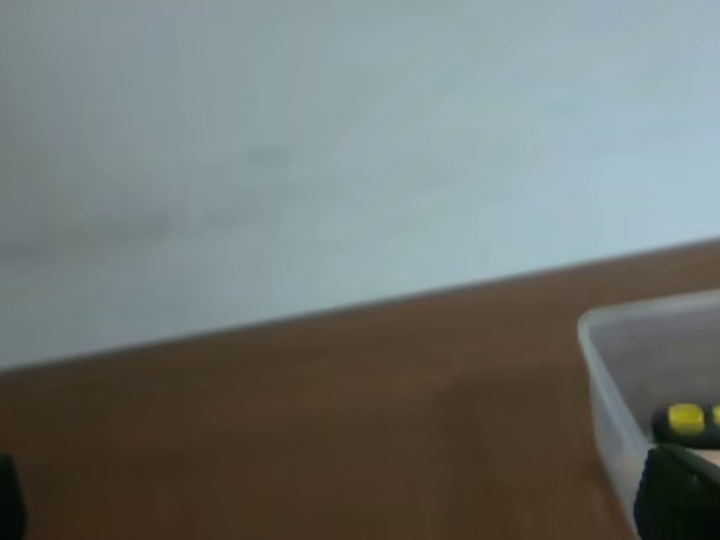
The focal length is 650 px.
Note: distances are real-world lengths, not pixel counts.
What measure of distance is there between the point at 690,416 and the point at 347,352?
283 mm

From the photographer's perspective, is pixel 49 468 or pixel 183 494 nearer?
pixel 183 494

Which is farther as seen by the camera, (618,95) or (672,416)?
(618,95)

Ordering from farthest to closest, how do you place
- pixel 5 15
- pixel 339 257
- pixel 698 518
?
pixel 339 257, pixel 5 15, pixel 698 518

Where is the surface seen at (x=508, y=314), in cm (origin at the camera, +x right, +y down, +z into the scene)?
(13.6, 4.0, 60.7)

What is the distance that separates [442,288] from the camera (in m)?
0.664

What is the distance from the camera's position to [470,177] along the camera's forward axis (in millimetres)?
609

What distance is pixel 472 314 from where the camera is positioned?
61.7 cm

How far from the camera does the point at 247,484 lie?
0.478m

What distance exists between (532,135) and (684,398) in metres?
0.262

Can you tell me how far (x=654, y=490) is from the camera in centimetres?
9.4

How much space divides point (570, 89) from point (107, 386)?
0.507 m

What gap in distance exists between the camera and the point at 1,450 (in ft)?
1.834

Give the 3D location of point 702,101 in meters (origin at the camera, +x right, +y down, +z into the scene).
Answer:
(0.308, -0.152, 0.589)

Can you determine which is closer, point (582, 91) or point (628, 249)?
point (582, 91)

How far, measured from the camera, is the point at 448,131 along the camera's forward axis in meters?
0.587

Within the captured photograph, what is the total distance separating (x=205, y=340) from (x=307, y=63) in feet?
0.956

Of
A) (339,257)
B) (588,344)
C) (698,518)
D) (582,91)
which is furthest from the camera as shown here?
(339,257)

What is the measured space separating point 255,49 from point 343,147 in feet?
0.377

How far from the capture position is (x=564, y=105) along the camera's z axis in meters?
0.582

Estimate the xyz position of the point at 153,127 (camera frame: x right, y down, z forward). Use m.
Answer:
(-0.183, -0.126, 0.566)

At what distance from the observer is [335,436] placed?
0.506m

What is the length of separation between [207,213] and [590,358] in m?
0.371
